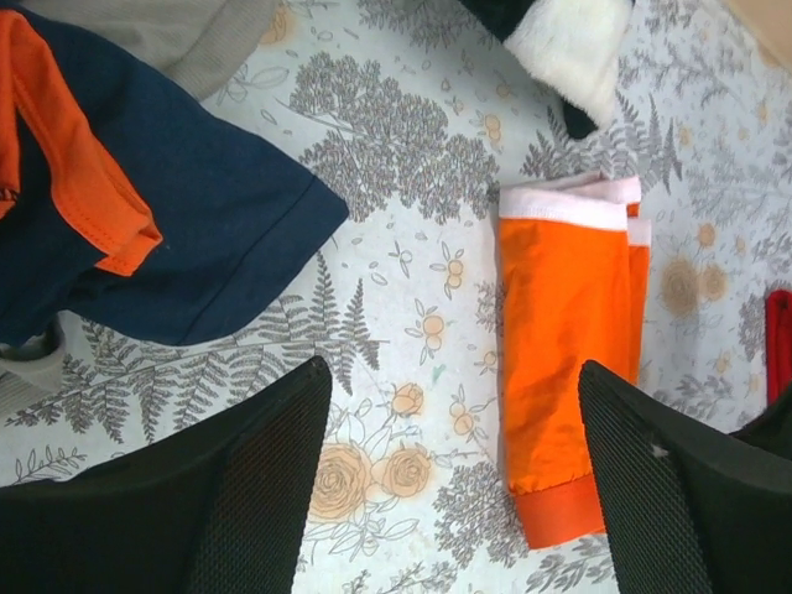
**Fingertips: closer than 10 inches to the orange cloth at (576, 244)? Format: JSON**
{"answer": true}

**Tell me the sideways distance I'd have to cover to line up with the floral cloth at (379, 87). (Unit: inches) Format: JSON Use signs: + is right.**
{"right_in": -1.8}

**Tell me the along-axis distance from the gripper's tips to the floral cloth at (379, 87). (Unit: inches) Format: JSON**
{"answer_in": 7.9}

